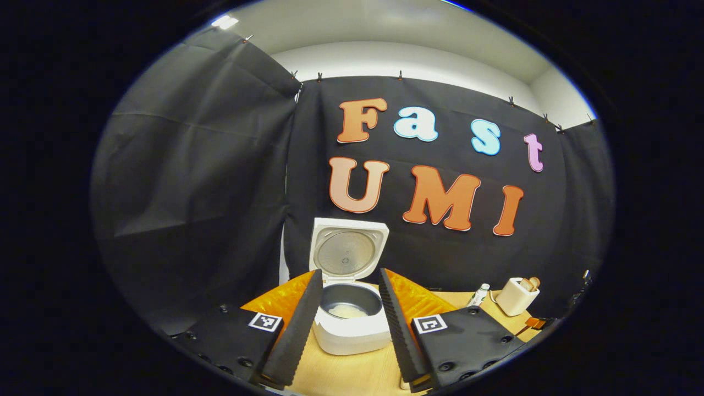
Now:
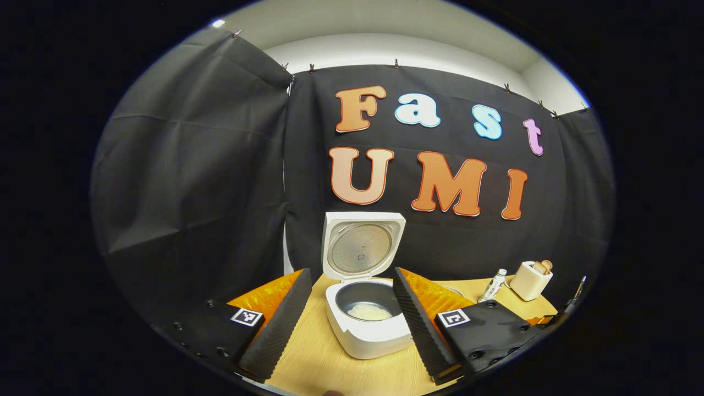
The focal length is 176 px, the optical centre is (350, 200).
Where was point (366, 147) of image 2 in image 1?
[364, 158]
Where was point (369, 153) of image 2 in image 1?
[366, 164]
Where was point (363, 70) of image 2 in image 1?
[368, 82]
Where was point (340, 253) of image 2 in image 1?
[326, 256]
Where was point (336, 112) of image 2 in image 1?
[338, 122]
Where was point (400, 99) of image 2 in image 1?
[400, 112]
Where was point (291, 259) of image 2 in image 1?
[287, 258]
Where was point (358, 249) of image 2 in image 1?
[342, 254]
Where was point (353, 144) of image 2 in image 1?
[352, 155]
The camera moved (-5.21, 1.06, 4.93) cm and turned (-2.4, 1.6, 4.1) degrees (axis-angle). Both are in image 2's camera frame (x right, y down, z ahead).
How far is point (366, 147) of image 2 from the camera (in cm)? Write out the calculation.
In image 1: (364, 158)
Lens distortion: too large to triangulate
Depth by eye ≈ 85.7 cm
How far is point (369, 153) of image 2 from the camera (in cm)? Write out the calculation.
In image 1: (366, 164)
Lens distortion: too large to triangulate
Depth by eye ≈ 84.9 cm
